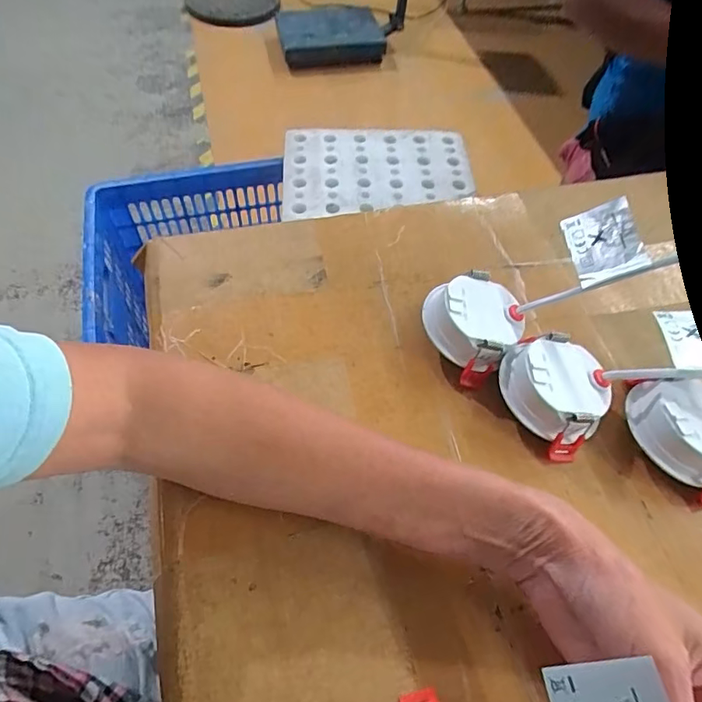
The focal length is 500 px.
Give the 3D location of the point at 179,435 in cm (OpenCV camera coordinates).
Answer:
(-8.2, 4.0, 23.8)

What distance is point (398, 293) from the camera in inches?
14.96

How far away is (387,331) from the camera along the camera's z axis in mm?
359

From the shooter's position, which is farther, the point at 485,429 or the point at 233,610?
the point at 485,429

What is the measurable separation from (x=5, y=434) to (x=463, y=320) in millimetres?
252

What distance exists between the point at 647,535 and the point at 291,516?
0.688 ft

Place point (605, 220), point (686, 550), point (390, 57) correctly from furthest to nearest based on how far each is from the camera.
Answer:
point (390, 57)
point (605, 220)
point (686, 550)

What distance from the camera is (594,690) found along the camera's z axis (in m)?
0.179

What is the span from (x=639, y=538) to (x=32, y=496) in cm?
115.2

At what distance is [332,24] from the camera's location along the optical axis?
182.0 cm

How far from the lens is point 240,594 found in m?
0.263

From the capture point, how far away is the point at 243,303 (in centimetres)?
36.1

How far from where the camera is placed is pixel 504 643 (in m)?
0.260

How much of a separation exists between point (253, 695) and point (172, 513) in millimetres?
100

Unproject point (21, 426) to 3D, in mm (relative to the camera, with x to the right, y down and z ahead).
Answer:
(-125, 28, 189)

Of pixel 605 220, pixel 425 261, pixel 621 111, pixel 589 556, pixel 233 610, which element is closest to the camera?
pixel 589 556

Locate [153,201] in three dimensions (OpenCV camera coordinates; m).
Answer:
(-0.416, -0.316, 1.052)

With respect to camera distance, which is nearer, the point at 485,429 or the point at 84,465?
the point at 84,465

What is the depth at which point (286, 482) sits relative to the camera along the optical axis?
0.811ft

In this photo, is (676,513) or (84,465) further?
(676,513)

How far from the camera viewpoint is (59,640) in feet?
1.074

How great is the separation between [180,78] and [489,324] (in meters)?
2.215

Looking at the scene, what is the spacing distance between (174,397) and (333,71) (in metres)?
2.193
